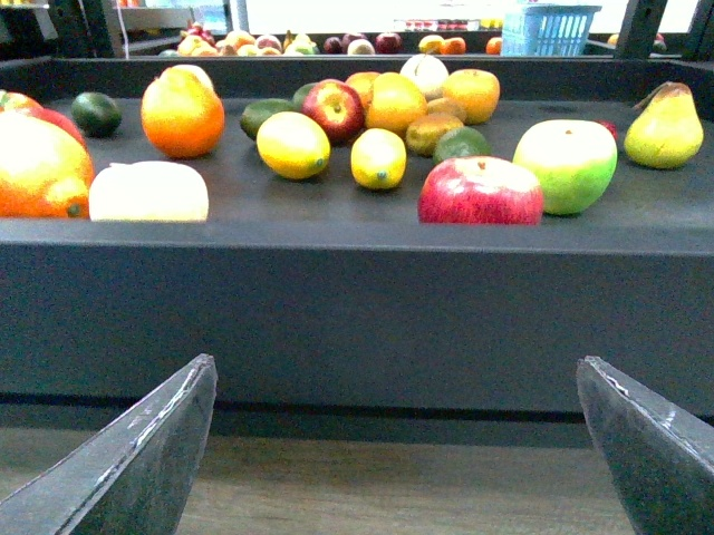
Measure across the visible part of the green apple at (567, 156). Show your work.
True size ≈ 8.3 cm
Endpoints: (544, 120), (596, 201)
Size in pixels = √((596 - 544)² + (201 - 120)²) = 96 px
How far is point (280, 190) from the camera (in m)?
0.44
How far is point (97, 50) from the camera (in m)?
0.87
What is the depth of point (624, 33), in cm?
81.7
